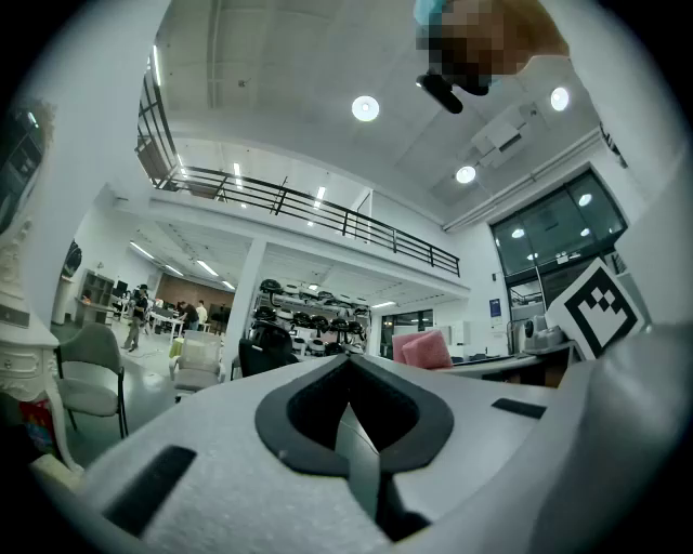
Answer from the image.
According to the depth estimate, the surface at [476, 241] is 3.90 m from the camera.
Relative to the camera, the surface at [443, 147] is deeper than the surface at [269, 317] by 0.89 m.
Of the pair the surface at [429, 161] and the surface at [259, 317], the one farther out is the surface at [429, 161].
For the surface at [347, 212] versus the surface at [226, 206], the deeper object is the surface at [347, 212].
